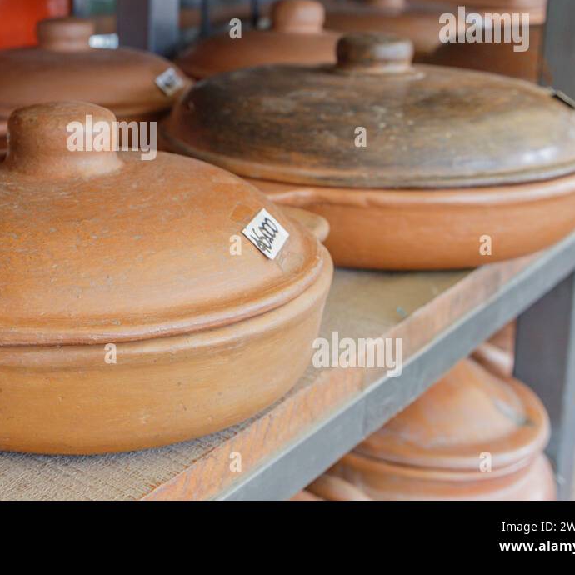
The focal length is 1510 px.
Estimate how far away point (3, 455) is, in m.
0.76
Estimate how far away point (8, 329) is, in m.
0.70
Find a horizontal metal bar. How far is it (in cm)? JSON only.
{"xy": [404, 384], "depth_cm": 92.5}
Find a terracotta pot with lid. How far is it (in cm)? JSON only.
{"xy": [61, 293], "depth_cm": 71.0}
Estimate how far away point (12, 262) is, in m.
0.72
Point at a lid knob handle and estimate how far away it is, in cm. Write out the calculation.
Pixel: (63, 141)
Endpoints: (7, 139), (117, 142)
Apparent size = √((117 − 7)² + (142 − 139)²) = 110 px
Actual size ≈ 5.7 cm
Depth = focal length × actual size ÷ apparent size = 1510 × 5.7 ÷ 110 = 78.2 cm
